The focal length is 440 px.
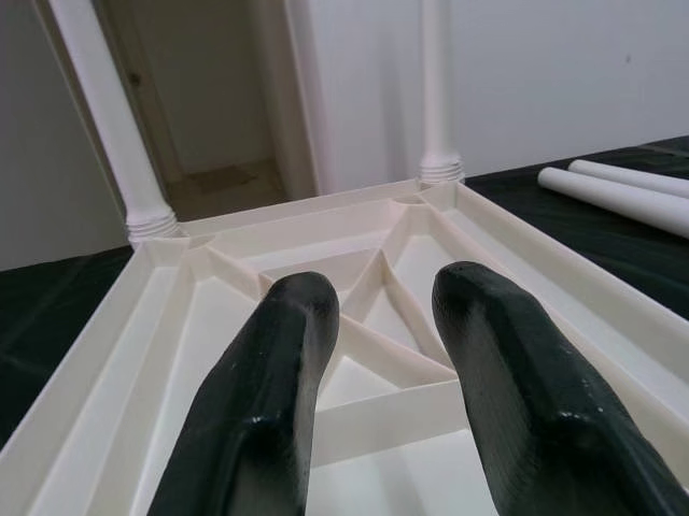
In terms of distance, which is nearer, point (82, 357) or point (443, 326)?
point (443, 326)

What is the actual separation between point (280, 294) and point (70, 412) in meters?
0.212

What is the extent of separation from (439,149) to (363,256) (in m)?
0.208

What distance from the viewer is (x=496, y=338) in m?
0.069

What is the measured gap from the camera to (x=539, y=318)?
0.070m

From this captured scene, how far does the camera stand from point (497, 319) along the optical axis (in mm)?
71

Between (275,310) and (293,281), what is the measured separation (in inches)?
0.61

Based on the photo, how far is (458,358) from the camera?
0.091 metres

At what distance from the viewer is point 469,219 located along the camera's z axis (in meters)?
0.438

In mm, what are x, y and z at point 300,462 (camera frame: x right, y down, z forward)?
(-7, 30, 64)

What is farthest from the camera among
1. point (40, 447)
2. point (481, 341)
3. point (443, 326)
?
point (40, 447)

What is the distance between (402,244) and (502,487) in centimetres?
32.8

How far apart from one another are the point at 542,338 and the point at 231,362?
0.047 metres

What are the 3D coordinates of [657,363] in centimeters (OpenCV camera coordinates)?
(15.6, 5.3, 21.9)

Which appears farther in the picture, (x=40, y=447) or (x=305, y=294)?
(x=40, y=447)

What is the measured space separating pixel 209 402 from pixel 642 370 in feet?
0.759

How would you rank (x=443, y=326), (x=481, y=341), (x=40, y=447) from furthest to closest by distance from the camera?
(x=40, y=447) > (x=443, y=326) > (x=481, y=341)

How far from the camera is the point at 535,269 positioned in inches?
12.75

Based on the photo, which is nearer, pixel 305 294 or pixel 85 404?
pixel 305 294

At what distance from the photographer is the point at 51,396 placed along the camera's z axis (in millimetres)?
224

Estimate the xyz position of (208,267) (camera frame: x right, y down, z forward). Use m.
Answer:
(-0.124, 0.008, 0.393)

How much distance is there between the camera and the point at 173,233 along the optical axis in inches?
16.88

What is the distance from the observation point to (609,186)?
42.2 cm
